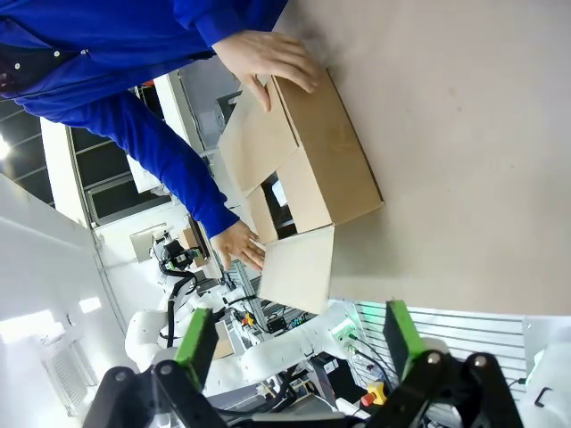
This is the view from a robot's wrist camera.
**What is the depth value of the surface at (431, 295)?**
Looks like 0.458 m.

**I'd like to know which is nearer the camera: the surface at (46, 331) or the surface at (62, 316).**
The surface at (46, 331), it seems.

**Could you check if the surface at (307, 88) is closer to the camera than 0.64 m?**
Yes

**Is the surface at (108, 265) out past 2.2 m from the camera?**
Yes

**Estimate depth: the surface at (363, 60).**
0.413 m from the camera.

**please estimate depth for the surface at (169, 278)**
Roughly 1.081 m.

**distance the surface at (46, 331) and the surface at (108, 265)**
That's roughly 2.776 m.

